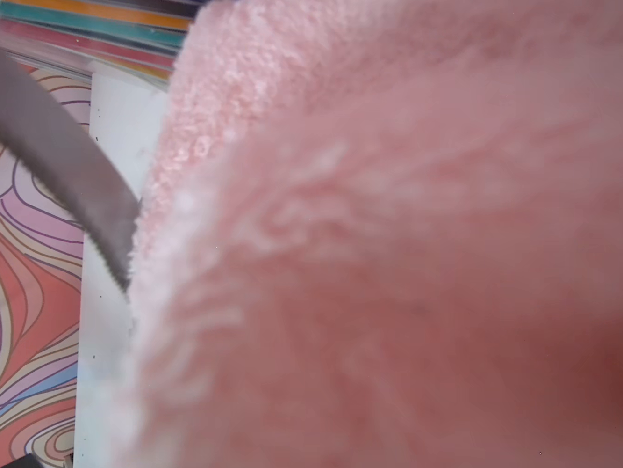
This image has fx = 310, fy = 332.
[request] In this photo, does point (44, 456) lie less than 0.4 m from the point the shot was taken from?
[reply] No.
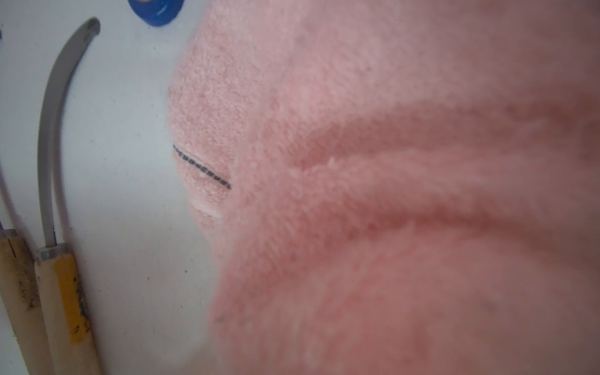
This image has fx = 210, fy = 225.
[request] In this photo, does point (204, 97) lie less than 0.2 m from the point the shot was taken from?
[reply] Yes.
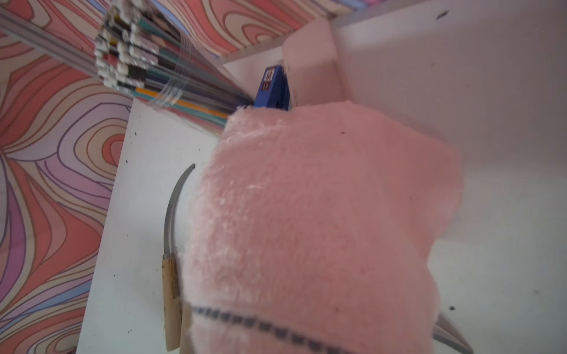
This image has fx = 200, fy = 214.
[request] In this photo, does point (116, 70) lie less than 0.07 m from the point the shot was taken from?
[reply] No.
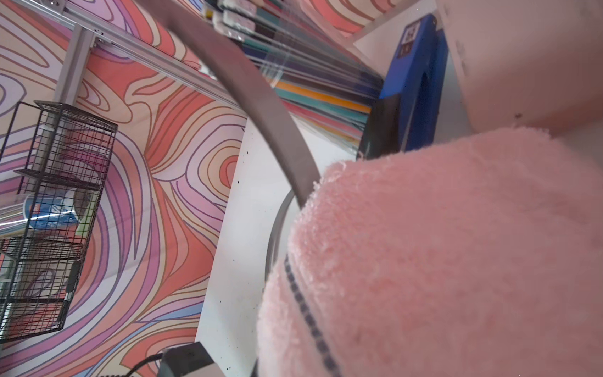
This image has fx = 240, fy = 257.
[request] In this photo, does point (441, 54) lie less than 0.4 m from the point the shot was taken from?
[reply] Yes.
